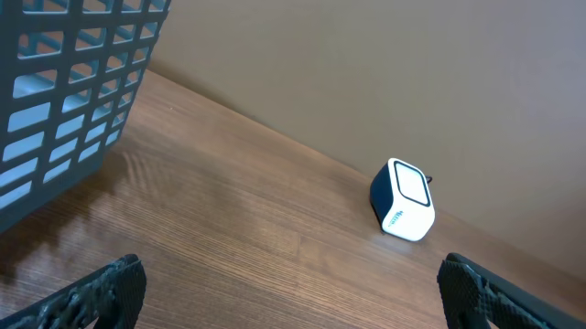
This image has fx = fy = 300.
Prompt: how far is the grey plastic basket at (64, 65) off the gripper centerline, left or right? Answer in centimeters. Answer in JSON. Positive means right.
Response: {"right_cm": -13.2}

Prompt: In its own camera frame, must the tool tip rise or drop to point straight at the grey plastic basket at (64, 65)? Answer in JSON.
Response: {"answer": "up"}

Prompt: Would the hand remain short of the grey plastic basket at (64, 65) following a 4 cm forward move along its axis? Answer in JSON.
Response: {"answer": true}

